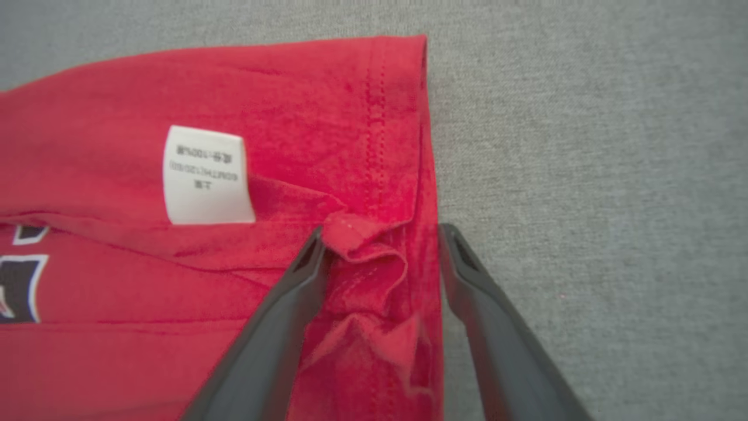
Tell me the distance from the viewpoint to the red garment.
Options: 2.2 inches | 7.8 inches | 4.1 inches

4.1 inches

Not the pixel distance, the real one: how far is the red garment at pixel (152, 285) from the white label at pixel (206, 190)?
Options: 1.8 inches | 3.7 inches | 0.9 inches | 7.3 inches

1.8 inches

how wide the white label is?

1.0 inches.

I'd like the distance from the camera to the white label.
Options: 11.1 inches | 6.3 inches | 3.6 inches

3.6 inches

